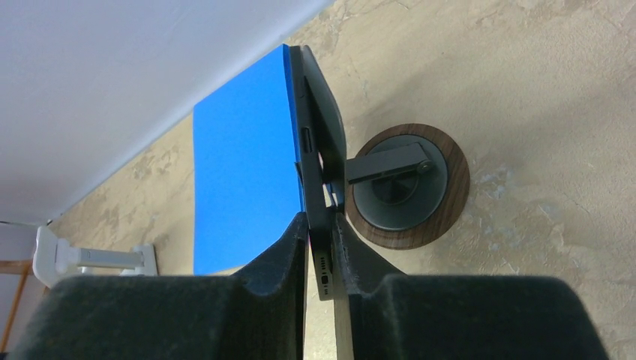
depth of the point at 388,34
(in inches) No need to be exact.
11 in
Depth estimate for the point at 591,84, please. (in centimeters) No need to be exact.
19 cm
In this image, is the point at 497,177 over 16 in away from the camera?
no
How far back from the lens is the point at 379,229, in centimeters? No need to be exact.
23 cm
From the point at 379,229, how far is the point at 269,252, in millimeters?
146 mm
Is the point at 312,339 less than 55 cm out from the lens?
yes
